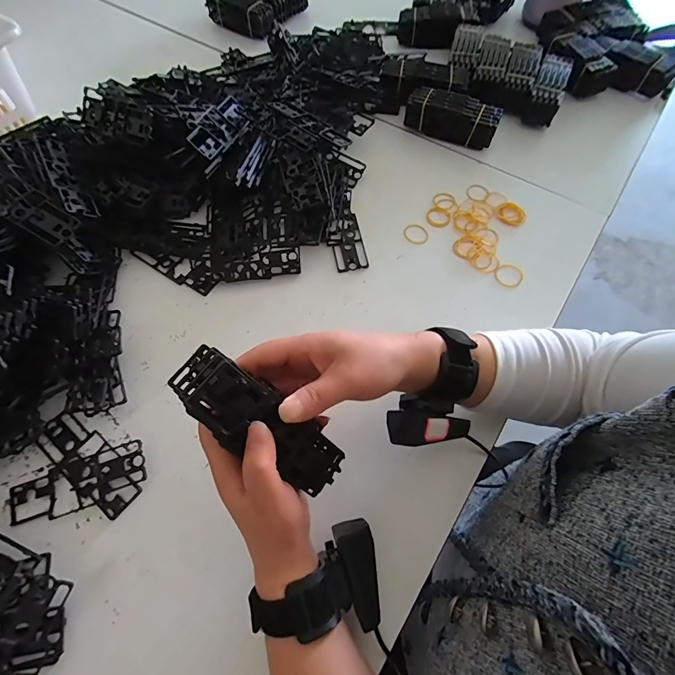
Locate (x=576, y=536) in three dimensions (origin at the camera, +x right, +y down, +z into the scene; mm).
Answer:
(138, 115, 215)

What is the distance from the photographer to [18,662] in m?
0.284

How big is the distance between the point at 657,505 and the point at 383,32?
816 millimetres

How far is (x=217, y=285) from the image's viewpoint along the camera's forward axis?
0.438 meters

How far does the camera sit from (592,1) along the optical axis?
67.1 centimetres

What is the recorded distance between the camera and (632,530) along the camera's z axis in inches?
7.39

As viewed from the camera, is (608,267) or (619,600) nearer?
(619,600)

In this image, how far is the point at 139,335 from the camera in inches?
16.44

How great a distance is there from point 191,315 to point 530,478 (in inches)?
14.50

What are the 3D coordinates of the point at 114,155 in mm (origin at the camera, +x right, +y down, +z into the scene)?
(-274, -223, 458)

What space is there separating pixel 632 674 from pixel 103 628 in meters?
0.355

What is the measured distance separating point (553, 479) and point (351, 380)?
0.144 metres

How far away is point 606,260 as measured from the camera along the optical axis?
1.425 meters

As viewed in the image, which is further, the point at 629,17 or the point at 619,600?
the point at 629,17

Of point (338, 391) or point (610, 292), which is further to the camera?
point (610, 292)

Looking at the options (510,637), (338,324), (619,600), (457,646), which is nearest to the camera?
(619,600)

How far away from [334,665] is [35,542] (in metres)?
0.276

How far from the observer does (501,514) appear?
1.028 ft

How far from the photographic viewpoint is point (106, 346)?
36.7cm

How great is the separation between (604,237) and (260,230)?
5.081 feet

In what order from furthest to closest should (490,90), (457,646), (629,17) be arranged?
(629,17)
(490,90)
(457,646)

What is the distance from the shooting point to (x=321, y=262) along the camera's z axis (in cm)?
45.6

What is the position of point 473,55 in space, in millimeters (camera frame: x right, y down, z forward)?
(209, -434, 575)
